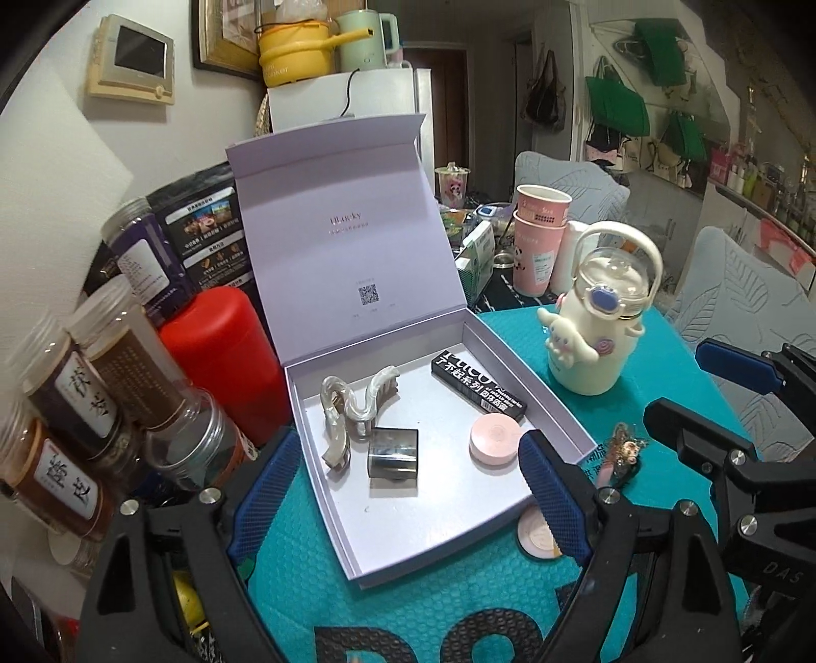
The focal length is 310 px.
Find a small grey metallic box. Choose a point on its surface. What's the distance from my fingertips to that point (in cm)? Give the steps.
Where the fingertips would meet: pixel (405, 426), depth ≈ 13.1 cm
Small grey metallic box: pixel (393, 454), depth ≈ 25.2 cm
Ahead = object depth - fingertip depth = 25.2 - 13.1 = 12.1 cm
Right of the fingertips ≈ -1.1 cm
Down from the fingertips ≈ 5.8 cm
Distance = √(ahead² + right² + down²) = √(12.1² + (-1.1)² + 5.8²) = 13.5 cm
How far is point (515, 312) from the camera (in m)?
0.44
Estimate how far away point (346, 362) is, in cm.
33.5
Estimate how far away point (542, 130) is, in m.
1.75
